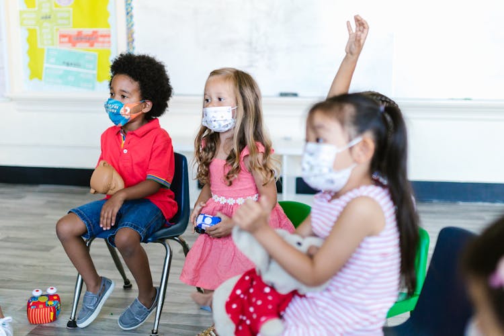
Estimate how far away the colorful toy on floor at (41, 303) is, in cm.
222.9
